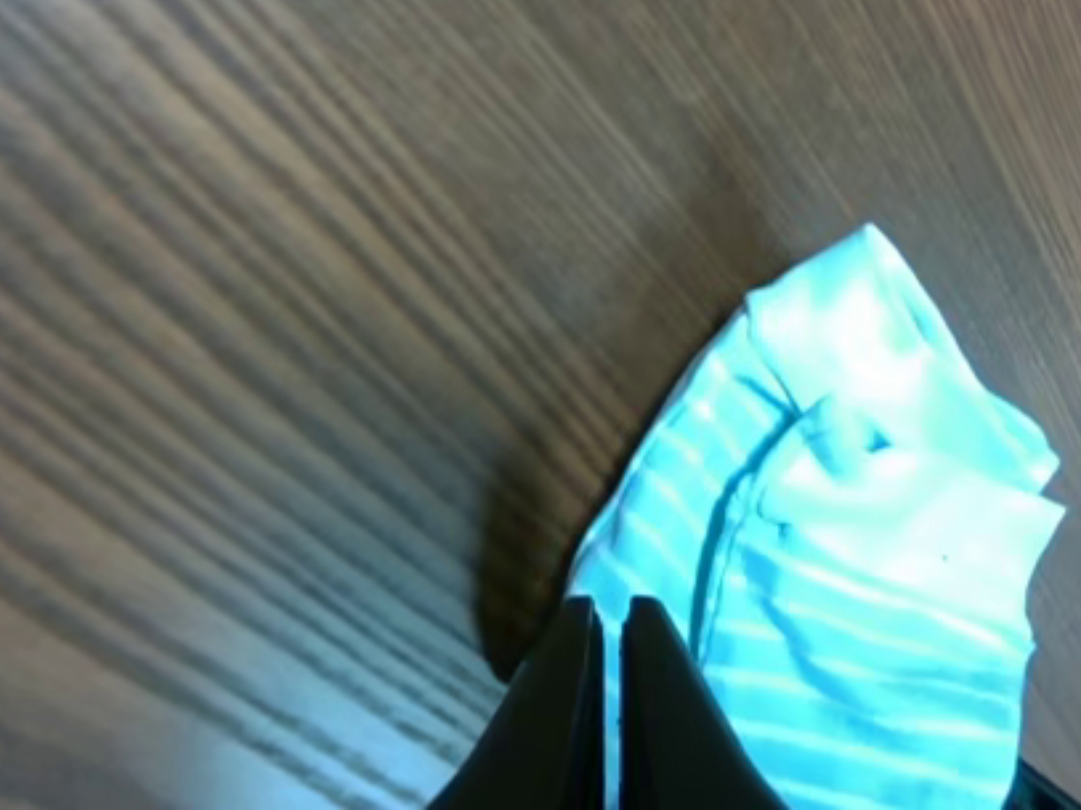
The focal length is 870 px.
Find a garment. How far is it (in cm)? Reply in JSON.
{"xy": [827, 519], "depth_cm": 19.6}
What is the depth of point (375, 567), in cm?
19.4
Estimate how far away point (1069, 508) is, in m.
0.30
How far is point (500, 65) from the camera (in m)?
0.17
